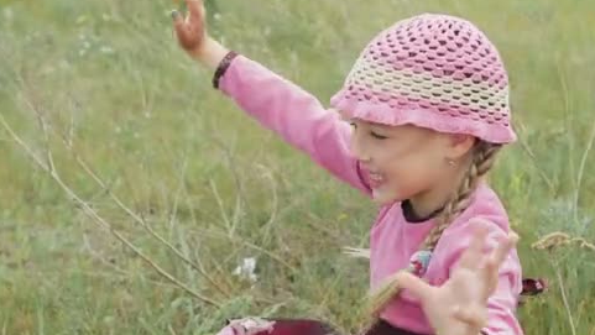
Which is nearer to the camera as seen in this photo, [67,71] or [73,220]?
[73,220]

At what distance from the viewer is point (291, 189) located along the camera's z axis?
3.64 metres

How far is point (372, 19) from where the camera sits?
4665 mm

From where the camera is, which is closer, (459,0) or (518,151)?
(518,151)

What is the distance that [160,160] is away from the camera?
4.17m

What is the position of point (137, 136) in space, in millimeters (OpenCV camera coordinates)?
(-550, -107, 4329)

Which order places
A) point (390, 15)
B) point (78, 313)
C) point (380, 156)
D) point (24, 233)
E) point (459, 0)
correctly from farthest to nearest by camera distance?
point (459, 0)
point (390, 15)
point (24, 233)
point (78, 313)
point (380, 156)

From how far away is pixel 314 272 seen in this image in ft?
10.9

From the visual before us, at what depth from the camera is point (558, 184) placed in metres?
3.66

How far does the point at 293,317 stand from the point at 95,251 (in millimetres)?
695

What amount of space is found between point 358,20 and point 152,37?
870 mm

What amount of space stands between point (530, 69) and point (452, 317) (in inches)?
139

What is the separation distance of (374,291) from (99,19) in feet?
12.6

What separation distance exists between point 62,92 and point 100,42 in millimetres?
1143

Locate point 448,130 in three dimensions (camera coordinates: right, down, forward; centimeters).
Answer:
(25, -6, 209)

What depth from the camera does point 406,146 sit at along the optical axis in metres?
2.13

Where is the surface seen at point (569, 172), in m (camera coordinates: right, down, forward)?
(0.80, 0.01, 3.72)

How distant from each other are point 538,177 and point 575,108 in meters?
0.77

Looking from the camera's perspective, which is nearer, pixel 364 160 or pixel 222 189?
pixel 364 160

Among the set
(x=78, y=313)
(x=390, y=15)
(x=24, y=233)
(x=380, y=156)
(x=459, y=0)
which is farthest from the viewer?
(x=459, y=0)

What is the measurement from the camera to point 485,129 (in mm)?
2107

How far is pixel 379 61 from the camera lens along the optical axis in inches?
84.6

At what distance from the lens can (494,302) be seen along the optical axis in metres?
1.98
